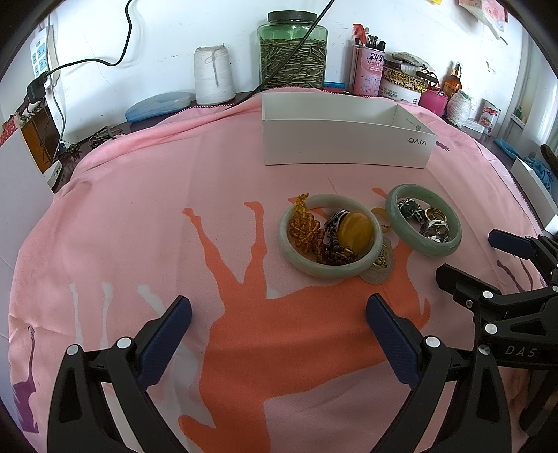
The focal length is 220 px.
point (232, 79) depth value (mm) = 310
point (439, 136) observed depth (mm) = 268
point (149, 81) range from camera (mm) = 291
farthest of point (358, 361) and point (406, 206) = point (406, 206)
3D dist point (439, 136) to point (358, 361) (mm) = 382
